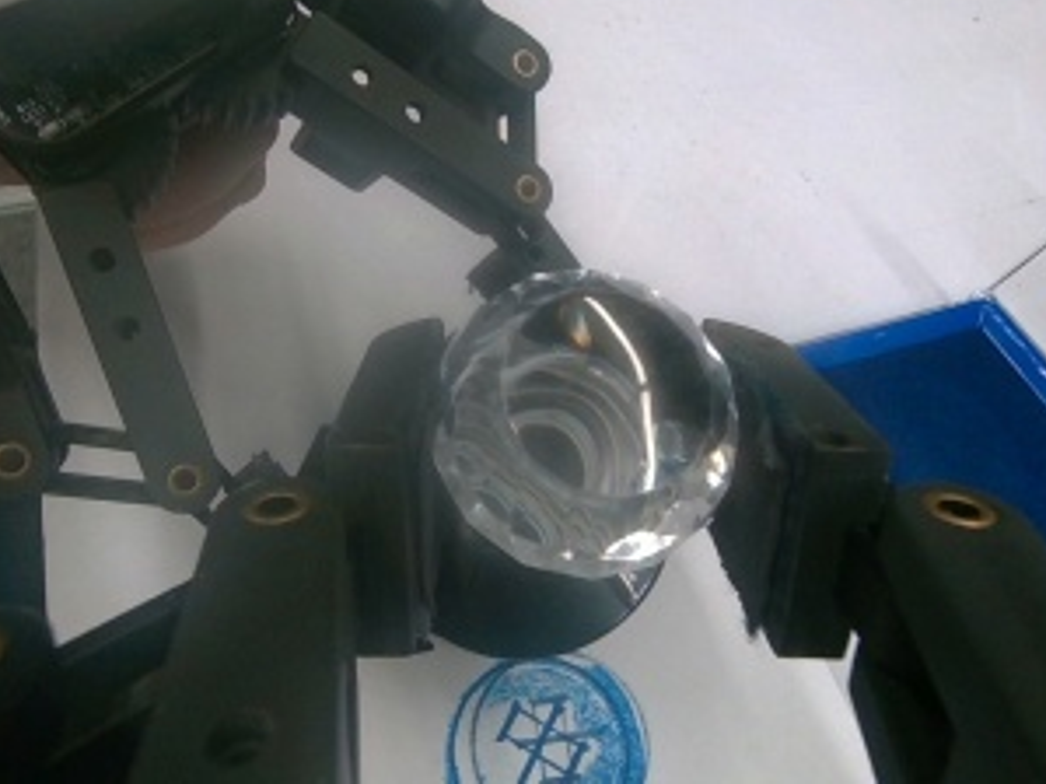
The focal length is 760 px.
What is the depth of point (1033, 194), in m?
0.29
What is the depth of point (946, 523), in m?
0.07
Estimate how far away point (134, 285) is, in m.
0.11
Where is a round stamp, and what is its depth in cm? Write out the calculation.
Location: (543, 726)
Edges: (453, 719), (638, 719)
Size in pixels = 638 - 453 = 185 px
Real size ≈ 4.2 cm
Depth = focal length × real size / size in pixels = 760 × 4.2 / 185 = 17.3 cm
